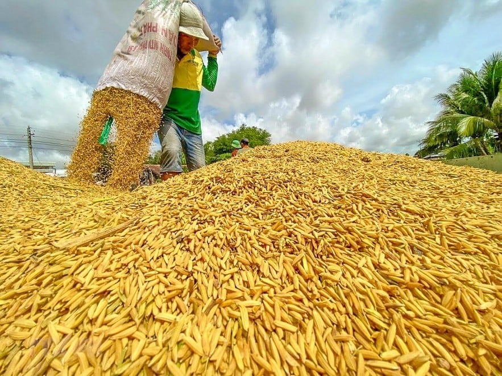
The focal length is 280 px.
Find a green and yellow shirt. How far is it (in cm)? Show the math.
Position in the image: (190, 89)
Edges: (180, 125), (199, 54)
Span in the image = √((199 - 180)² + (125 - 54)²) = 73 px
Actual span ≈ 56.0 cm
Distance = focal length × actual span / span in the image = 280 × 56.0 / 73 = 214.8 cm
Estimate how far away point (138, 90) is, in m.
1.86
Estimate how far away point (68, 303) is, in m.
0.89
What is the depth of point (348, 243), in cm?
106.7
